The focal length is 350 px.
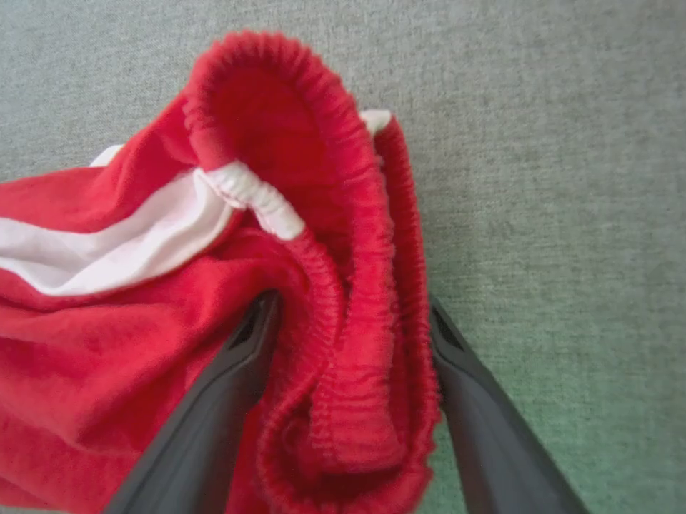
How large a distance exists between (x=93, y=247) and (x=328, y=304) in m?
0.069

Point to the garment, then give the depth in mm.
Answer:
(69,335), 91 mm

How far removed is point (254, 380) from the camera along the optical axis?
3.16 inches

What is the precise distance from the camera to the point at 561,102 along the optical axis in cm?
9.7

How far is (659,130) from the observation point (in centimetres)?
9.0

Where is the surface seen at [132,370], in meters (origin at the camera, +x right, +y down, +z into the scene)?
(-0.052, 0.028, 0.087)

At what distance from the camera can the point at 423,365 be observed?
8.2 centimetres

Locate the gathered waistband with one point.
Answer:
[349, 215]

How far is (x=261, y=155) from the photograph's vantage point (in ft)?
0.271

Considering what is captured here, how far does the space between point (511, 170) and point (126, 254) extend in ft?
0.351

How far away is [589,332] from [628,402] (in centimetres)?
1.9

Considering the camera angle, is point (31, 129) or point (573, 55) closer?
point (573, 55)

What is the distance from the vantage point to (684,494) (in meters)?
0.078

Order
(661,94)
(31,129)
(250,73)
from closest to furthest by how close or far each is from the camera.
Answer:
(250,73)
(661,94)
(31,129)

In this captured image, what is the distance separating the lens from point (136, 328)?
90 millimetres

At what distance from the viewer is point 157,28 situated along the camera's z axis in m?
0.145

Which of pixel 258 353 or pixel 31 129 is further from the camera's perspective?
pixel 31 129

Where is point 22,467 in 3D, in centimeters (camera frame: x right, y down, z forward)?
(-9.6, 6.3, 10.1)
